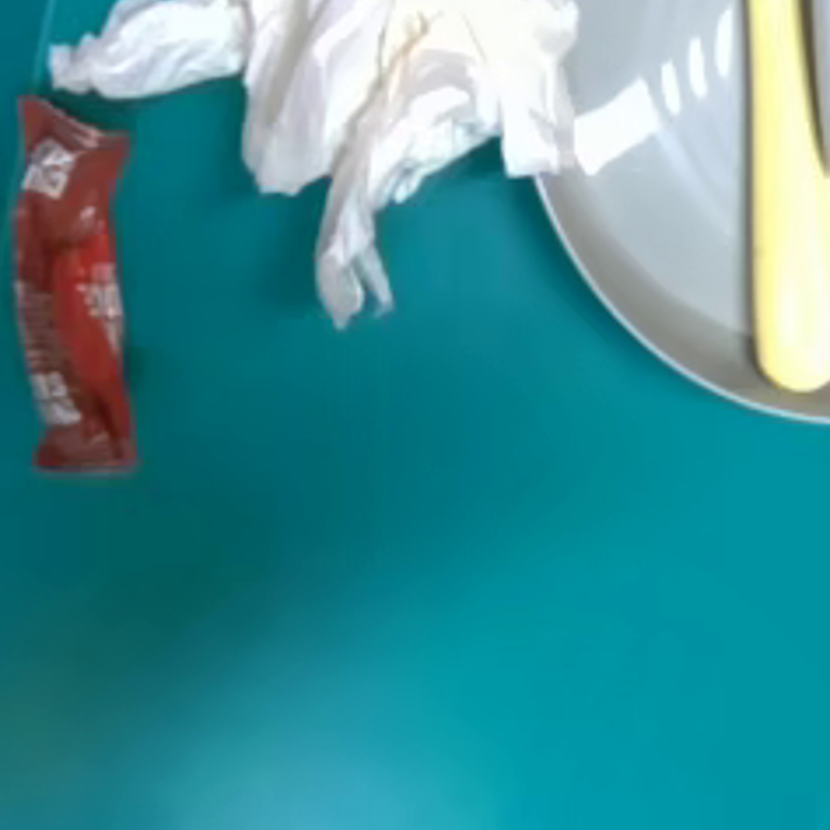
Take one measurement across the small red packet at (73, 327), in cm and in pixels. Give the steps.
Real span ≈ 8.2 cm
Endpoints: (69, 116), (77, 469)
Apparent span = √((77 − 69)² + (469 − 116)²) = 353 px
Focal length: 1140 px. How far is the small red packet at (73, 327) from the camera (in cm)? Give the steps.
Distance from the camera = focal length × real span / apparent span = 1140 × 8.2 / 353 = 26.5 cm
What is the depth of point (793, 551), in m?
0.324
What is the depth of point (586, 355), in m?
0.299
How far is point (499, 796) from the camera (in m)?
0.336
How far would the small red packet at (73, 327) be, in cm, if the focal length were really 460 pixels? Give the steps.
Distance from the camera = focal length × real span / apparent span = 460 × 8.2 / 353 = 10.7 cm
